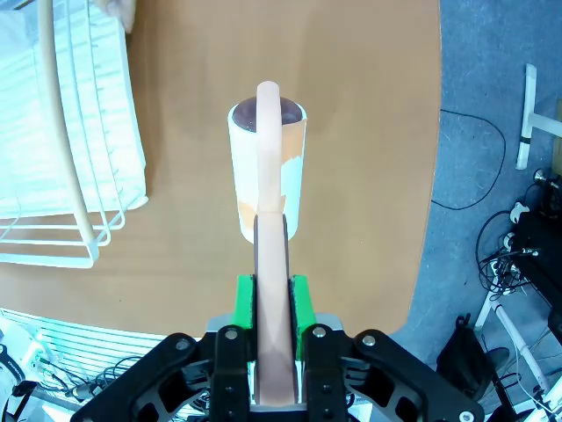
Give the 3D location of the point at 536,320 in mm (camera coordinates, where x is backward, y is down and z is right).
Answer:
(-2109, 929, 2308)

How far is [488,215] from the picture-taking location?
5.353 ft

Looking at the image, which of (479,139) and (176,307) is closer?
(176,307)

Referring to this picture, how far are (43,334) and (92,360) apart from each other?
0.546ft

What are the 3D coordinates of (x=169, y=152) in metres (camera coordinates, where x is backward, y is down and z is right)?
(-0.372, -0.080, -0.138)

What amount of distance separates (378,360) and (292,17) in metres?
0.339

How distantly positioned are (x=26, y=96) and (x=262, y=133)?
0.415 metres

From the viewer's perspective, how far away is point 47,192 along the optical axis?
39.0cm

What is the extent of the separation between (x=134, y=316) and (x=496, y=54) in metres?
1.853

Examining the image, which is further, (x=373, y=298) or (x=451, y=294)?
(x=451, y=294)

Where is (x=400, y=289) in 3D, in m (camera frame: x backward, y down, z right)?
(-0.446, 0.107, 0.177)

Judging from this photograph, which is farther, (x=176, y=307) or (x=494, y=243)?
(x=494, y=243)

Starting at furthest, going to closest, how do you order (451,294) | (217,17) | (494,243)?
(451,294) → (494,243) → (217,17)

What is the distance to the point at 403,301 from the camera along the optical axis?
0.455 metres

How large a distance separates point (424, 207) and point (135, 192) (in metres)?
0.378

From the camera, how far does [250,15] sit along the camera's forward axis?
0.994 feet

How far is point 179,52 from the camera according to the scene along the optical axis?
0.321 metres

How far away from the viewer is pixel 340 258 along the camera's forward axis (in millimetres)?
426

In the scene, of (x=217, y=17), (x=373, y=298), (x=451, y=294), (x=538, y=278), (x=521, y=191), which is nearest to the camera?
(x=217, y=17)

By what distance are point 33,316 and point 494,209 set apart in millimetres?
2187

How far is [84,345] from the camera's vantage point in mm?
673

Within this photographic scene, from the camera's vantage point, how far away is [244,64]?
0.327 meters

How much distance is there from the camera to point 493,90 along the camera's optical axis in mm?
1314
